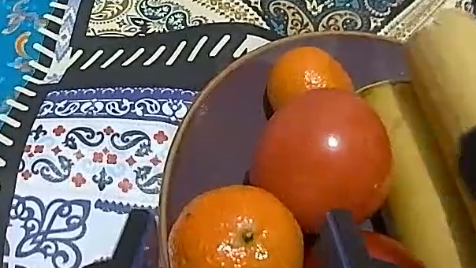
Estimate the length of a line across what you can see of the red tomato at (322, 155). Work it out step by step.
Physical size ≈ 4.4 cm
Edges: (275, 112), (379, 207)
Apparent size = sqrt((379 - 275)^2 + (207 - 112)^2) = 141 px
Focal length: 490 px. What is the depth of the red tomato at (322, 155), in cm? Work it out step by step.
Depth = focal length * physical size / apparent size = 490 * 4.4 / 141 = 15.3 cm
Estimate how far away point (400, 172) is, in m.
0.164
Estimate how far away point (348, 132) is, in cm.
14.5
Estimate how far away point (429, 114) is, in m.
0.158
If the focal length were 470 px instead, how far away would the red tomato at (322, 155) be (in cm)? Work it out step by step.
Depth = focal length * physical size / apparent size = 470 * 4.4 / 141 = 14.7 cm
